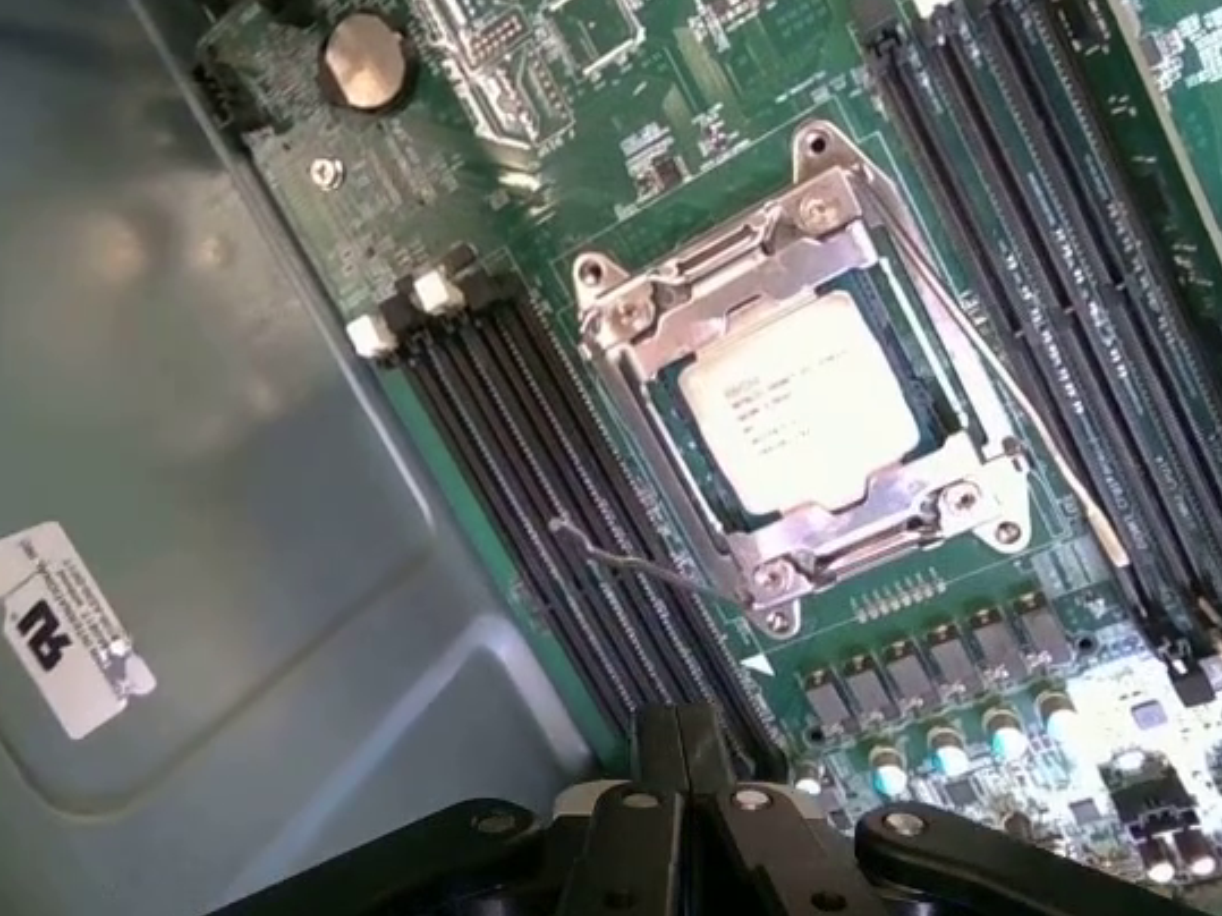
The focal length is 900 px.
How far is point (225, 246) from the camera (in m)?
0.20
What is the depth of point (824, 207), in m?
0.18
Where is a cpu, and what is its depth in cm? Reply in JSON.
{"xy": [801, 425], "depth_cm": 19.5}
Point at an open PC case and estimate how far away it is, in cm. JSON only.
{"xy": [157, 359], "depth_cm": 16.8}
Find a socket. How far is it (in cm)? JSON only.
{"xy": [781, 255], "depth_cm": 18.7}
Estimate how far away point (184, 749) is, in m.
0.14
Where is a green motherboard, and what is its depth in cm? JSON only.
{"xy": [633, 39], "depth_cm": 19.0}
